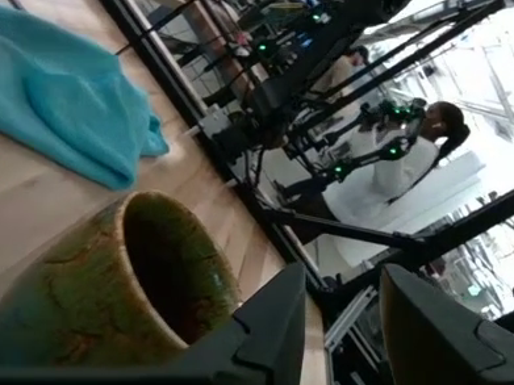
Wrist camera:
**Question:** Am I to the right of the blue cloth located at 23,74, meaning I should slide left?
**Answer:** yep

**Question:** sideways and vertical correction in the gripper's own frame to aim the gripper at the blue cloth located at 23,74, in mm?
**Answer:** left: 250 mm and up: 43 mm

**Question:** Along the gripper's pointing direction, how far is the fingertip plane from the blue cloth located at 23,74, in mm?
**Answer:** approximately 271 mm

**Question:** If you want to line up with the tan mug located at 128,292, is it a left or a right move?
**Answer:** left

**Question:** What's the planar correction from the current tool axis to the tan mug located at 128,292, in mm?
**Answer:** left: 84 mm and down: 35 mm

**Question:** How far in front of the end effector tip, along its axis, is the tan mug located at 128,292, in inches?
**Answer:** approximately 2.1 in

